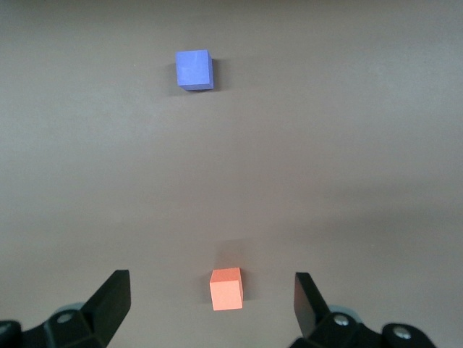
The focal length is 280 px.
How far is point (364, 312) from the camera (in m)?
0.628
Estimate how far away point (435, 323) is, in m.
0.623
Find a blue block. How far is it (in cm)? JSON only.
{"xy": [195, 76], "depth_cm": 51.3}
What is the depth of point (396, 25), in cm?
53.5
